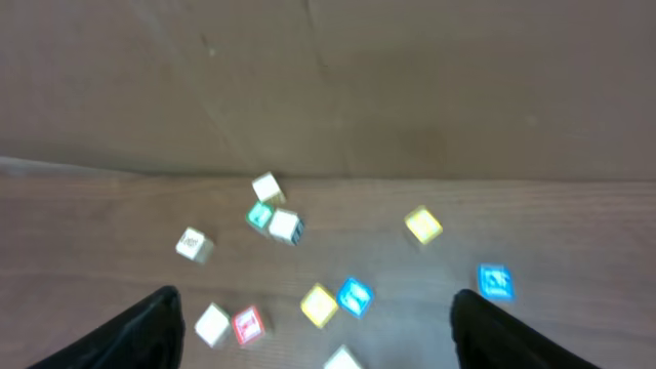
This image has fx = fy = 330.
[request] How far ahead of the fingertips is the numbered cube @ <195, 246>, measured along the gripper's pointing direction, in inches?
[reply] Counting only the direction the gripper points, the numbered cube @ <195, 246> is ahead of the jaw tips by 10.8in.
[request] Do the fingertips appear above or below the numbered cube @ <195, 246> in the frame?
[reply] The fingertips appear below the numbered cube @ <195, 246> in the frame.
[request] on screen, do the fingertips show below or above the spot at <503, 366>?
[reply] In the image, the fingertips are above the spot at <503, 366>.
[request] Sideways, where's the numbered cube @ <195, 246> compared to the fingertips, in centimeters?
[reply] To line the gripper up with the numbered cube @ <195, 246>, it needs to move 16.6cm left.
